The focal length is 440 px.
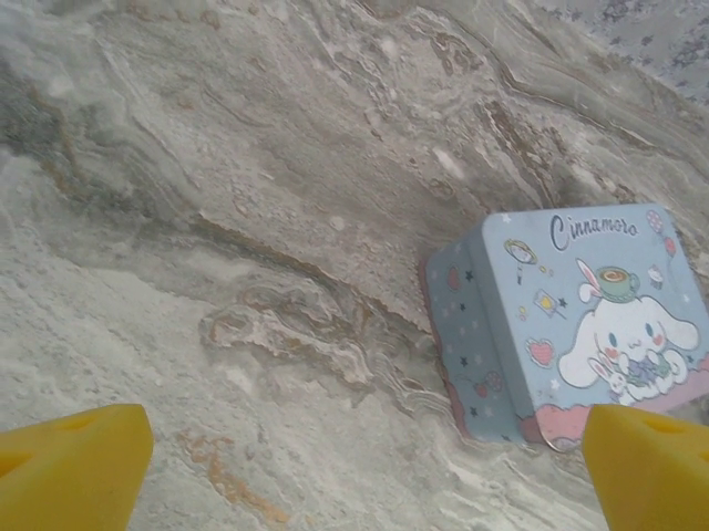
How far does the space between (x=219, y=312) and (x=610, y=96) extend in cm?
46.8

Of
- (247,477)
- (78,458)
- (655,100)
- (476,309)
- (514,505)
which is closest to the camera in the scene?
(78,458)

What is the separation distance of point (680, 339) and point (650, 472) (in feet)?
0.826

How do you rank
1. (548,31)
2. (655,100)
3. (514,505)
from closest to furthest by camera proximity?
(514,505) → (548,31) → (655,100)

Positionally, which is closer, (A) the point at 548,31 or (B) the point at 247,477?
(B) the point at 247,477

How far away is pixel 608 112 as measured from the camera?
457 millimetres

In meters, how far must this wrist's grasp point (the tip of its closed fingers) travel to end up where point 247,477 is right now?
0.160

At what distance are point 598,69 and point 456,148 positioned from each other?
25.5cm

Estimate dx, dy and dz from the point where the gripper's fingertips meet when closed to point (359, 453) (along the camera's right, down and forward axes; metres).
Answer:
(-0.002, 0.072, 0.155)

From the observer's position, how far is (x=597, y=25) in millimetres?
505

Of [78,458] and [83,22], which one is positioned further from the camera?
[83,22]

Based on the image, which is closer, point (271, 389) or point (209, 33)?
point (271, 389)

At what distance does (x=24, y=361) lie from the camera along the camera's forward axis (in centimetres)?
20.1

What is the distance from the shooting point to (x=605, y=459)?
0.086 metres

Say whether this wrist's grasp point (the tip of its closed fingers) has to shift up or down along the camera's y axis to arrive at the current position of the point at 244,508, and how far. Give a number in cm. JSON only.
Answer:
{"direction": "down", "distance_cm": 8.7}

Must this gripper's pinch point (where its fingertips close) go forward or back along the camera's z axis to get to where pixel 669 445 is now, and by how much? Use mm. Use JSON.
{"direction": "back", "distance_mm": 22}

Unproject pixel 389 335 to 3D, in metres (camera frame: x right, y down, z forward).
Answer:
(0.019, 0.044, 0.278)

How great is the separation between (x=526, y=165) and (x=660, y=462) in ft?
1.133

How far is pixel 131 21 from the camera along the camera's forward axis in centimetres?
27.4

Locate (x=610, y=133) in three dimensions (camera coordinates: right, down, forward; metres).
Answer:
(0.261, -0.138, 0.448)

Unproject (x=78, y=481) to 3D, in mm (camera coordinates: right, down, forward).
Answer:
(-47, 36, 72)

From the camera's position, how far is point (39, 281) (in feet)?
0.697

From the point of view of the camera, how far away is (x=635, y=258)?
0.278 meters

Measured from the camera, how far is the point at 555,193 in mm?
384

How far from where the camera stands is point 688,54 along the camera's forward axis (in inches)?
20.36

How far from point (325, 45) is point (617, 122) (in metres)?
0.328

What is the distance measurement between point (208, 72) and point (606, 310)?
0.291 meters
